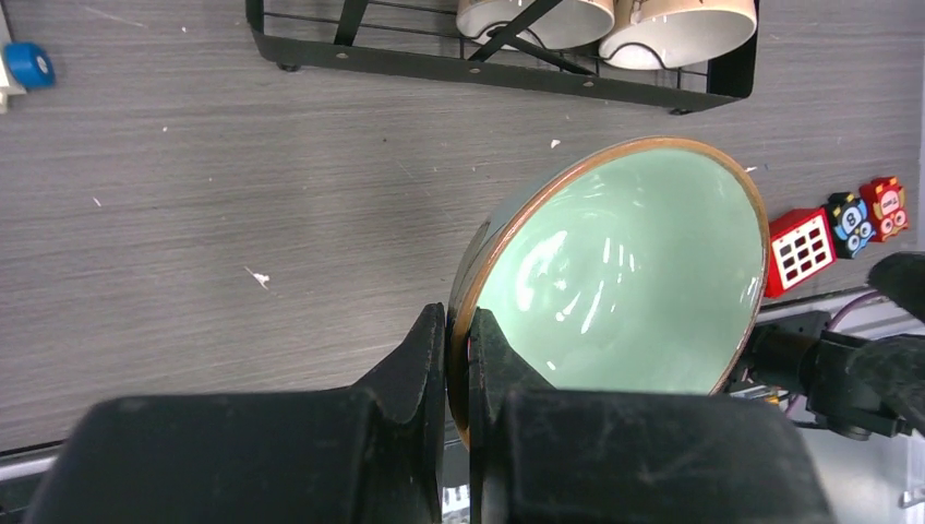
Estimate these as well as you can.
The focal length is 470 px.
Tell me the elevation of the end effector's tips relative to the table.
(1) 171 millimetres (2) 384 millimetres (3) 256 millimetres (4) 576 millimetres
3
